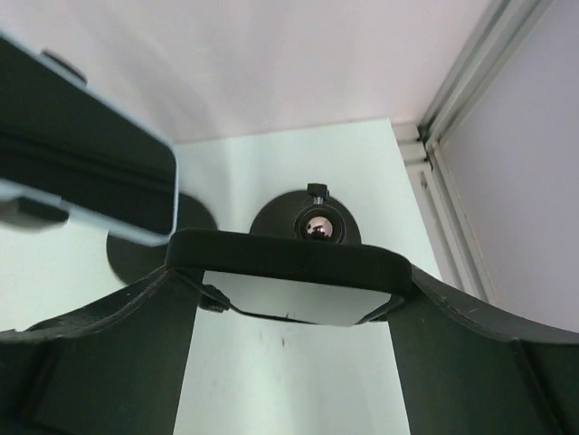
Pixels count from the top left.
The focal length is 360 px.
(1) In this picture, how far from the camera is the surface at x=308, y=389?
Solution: The distance between the lens and the surface at x=308, y=389 is 32.5 centimetres.
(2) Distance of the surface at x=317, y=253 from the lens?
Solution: The distance from the camera to the surface at x=317, y=253 is 9.8 centimetres.
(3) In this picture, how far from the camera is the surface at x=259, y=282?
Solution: From the lens, the surface at x=259, y=282 is about 10.5 centimetres away.
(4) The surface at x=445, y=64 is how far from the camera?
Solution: The depth of the surface at x=445, y=64 is 37.9 centimetres.
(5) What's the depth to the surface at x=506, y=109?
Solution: The camera is separated from the surface at x=506, y=109 by 34.5 centimetres.
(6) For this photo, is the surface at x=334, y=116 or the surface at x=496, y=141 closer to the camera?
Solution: Weighing the surface at x=334, y=116 against the surface at x=496, y=141 for camera distance, the nearer is the surface at x=496, y=141.
